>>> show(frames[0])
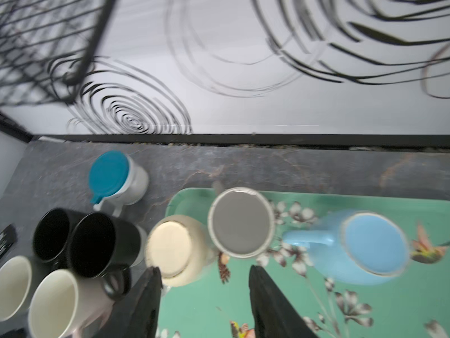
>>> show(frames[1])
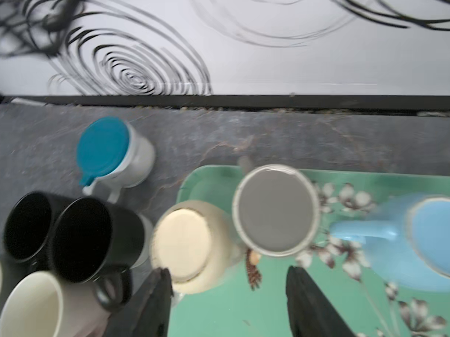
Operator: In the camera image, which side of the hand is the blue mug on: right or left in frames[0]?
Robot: Right
